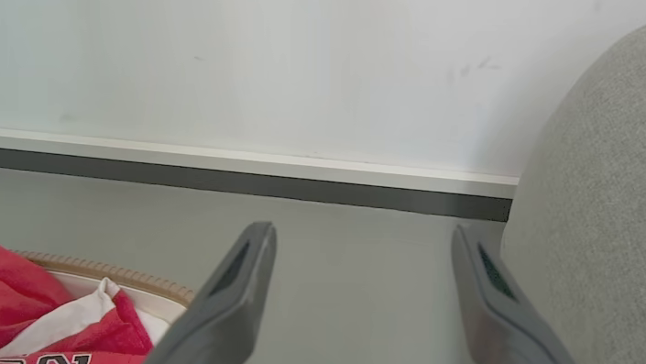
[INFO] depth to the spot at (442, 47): 44 cm.
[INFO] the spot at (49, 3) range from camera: 50 cm.
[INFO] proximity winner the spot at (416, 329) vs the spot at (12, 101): The spot at (416, 329).
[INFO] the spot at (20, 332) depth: 33 cm.
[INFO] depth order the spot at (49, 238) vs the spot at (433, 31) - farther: The spot at (49, 238).
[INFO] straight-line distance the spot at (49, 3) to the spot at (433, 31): 40 cm.
